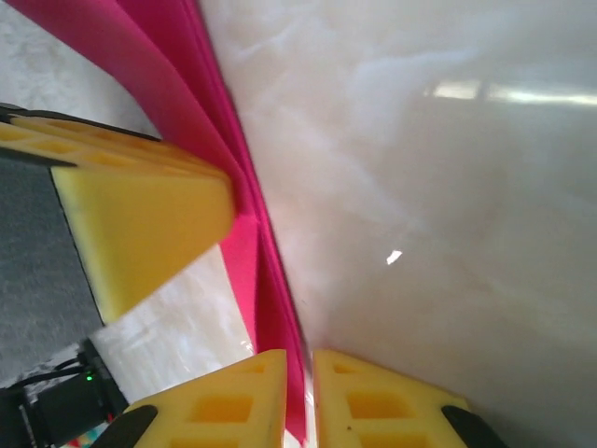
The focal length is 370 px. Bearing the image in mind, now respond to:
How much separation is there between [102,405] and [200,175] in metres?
0.40

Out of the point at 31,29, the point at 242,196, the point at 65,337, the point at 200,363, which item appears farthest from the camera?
the point at 31,29

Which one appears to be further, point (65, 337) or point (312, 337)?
point (312, 337)

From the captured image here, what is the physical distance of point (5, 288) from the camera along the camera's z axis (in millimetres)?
64

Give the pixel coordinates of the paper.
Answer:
[247,253]

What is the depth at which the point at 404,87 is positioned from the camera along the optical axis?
0.190ft

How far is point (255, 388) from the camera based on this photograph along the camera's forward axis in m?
0.07

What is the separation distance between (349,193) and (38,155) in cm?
5.9

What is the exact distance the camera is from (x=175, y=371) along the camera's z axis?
0.20m

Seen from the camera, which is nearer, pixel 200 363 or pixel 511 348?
pixel 511 348

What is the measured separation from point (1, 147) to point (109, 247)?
0.083 ft

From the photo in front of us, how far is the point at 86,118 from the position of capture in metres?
0.19

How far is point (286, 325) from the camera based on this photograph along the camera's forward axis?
0.316ft

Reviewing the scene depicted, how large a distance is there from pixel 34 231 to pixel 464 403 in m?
0.08

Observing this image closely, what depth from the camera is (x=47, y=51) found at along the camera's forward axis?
0.709ft

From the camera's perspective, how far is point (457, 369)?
2.55 inches

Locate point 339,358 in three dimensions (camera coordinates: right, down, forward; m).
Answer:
(0.009, 0.029, 0.082)

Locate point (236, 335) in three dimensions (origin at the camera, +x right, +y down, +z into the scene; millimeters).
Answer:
(-22, 38, 129)
